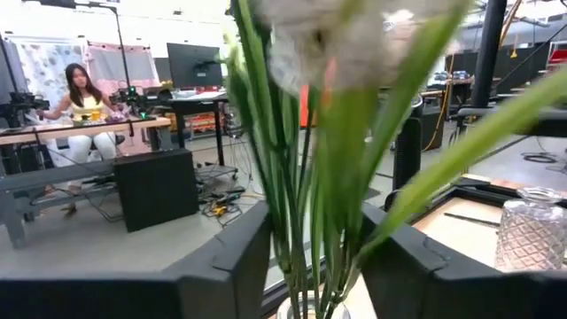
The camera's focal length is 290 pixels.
Measured from the fingertips, the vase at column 530, row 247 is 29.6 centimeters away.
